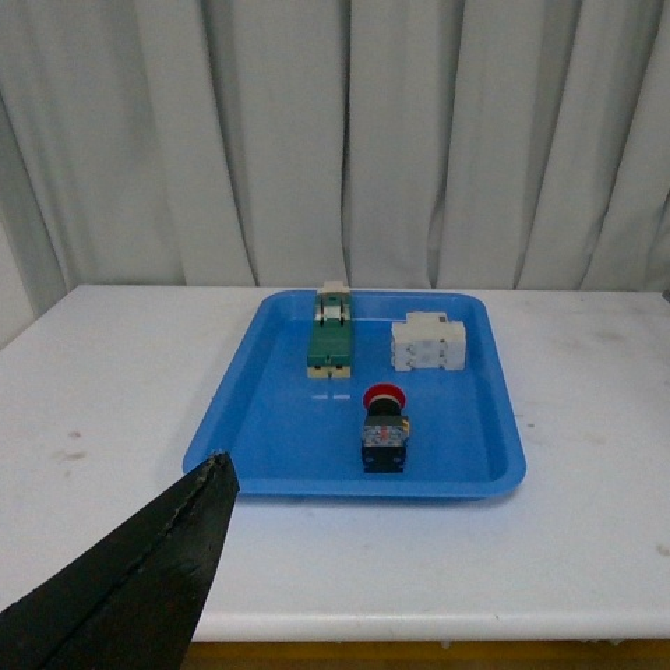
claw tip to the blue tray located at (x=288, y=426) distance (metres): 0.439
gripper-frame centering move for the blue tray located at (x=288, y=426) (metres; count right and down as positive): (-0.114, 0.259)
